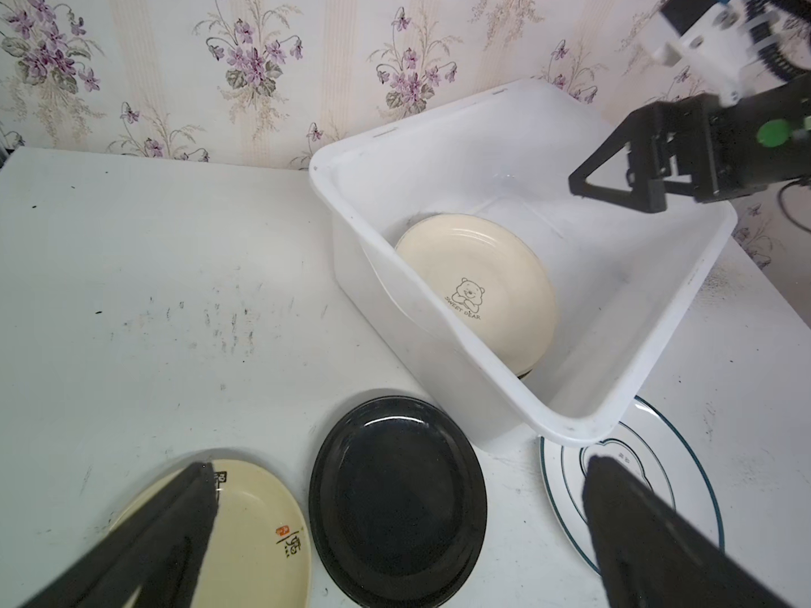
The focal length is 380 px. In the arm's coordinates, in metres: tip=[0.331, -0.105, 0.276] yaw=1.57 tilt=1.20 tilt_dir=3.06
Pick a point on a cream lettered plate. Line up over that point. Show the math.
Cream lettered plate: pixel (255, 541)
Where the gripper would land: (336, 578)
Gap right in the picture ≈ -0.062 m
Gap up in the picture ≈ 0.022 m
Picture right, in the arm's axes = (cos(yaw), sin(yaw)) = (cos(1.57), sin(1.57)) = (0.001, 1.000)
Picture up, in the arm's axes = (-sin(yaw), cos(yaw)) = (-1.000, 0.001)
Move = gap right × picture right + gap up × picture up = -0.062 × (0.001, 1.000) + 0.022 × (-1.000, 0.001) = (-0.022, -0.062) m
Goal = tip + move = (0.331, -0.105) + (-0.022, -0.062) = (0.309, -0.167) m
Length of the move = √((-0.022)² + (-0.062)²) = 0.066 m
Lined up before the move (within 0.02 m)? 0.066 ≥ 0.02, so no
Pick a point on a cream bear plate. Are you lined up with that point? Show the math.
Cream bear plate: pixel (476, 288)
Where the gripper would land: (336, 578)
Gap right in the picture ≈ 0.143 m
Gap up in the picture ≈ 0.264 m
Picture right, in the arm's axes = (cos(yaw), sin(yaw)) = (cos(1.57), sin(1.57)) = (0.001, 1.000)
Picture up, in the arm's axes = (-sin(yaw), cos(yaw)) = (-1.000, 0.001)
Move = gap right × picture right + gap up × picture up = 0.143 × (0.001, 1.000) + 0.264 × (-1.000, 0.001) = (-0.264, 0.143) m
Goal = tip + move = (0.331, -0.105) + (-0.264, 0.143) = (0.067, 0.038) m
Length of the move = √((-0.264)² + 0.143²) = 0.300 m
Lined up (within 0.02 m)? 0.300 ≥ 0.02, so no
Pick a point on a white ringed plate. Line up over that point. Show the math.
White ringed plate: pixel (649, 458)
Where the gripper would land: (336, 578)
Gap right in the picture ≈ 0.317 m
Gap up in the picture ≈ 0.094 m
Picture right, in the arm's axes = (cos(yaw), sin(yaw)) = (cos(1.57), sin(1.57)) = (0.001, 1.000)
Picture up, in the arm's axes = (-sin(yaw), cos(yaw)) = (-1.000, 0.001)
Move = gap right × picture right + gap up × picture up = 0.317 × (0.001, 1.000) + 0.094 × (-1.000, 0.001) = (-0.094, 0.317) m
Goal = tip + move = (0.331, -0.105) + (-0.094, 0.317) = (0.237, 0.212) m
Length of the move = √((-0.094)² + 0.317²) = 0.331 m
Lined up before the move (within 0.02 m)? 0.331 ≥ 0.02, so no
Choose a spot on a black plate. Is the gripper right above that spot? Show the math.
Black plate: pixel (397, 502)
Where the gripper would land: (336, 578)
Gap right in the picture ≈ 0.047 m
Gap up in the picture ≈ 0.049 m
Picture right, in the arm's axes = (cos(yaw), sin(yaw)) = (cos(1.57), sin(1.57)) = (0.001, 1.000)
Picture up, in the arm's axes = (-sin(yaw), cos(yaw)) = (-1.000, 0.001)
Move = gap right × picture right + gap up × picture up = 0.047 × (0.001, 1.000) + 0.049 × (-1.000, 0.001) = (-0.049, 0.047) m
Goal = tip + move = (0.331, -0.105) + (-0.049, 0.047) = (0.282, -0.058) m
Length of the move = √((-0.049)² + 0.047²) = 0.068 m
Lined up (within 0.02 m)? 0.068 ≥ 0.02, so no
